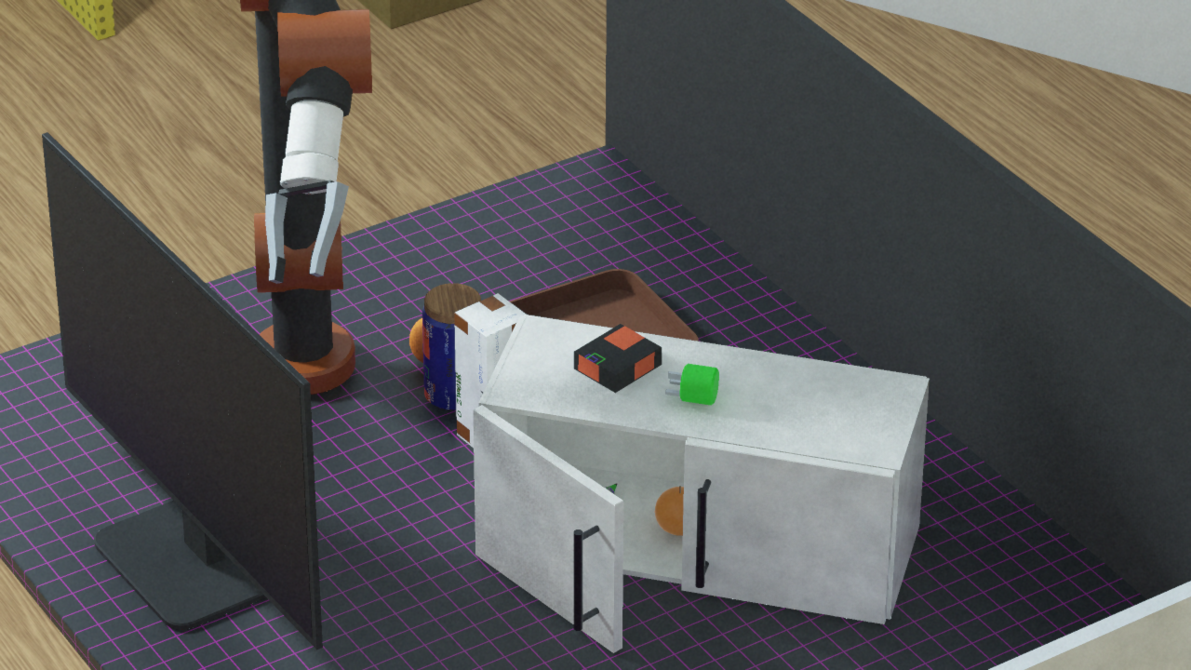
measured distance the monitor at (184,417) to the plug at (695,383) (m) = 0.60
the box at (618,357) camera distance (m) = 4.60
depth reading for point (151,195) (m) = 7.01
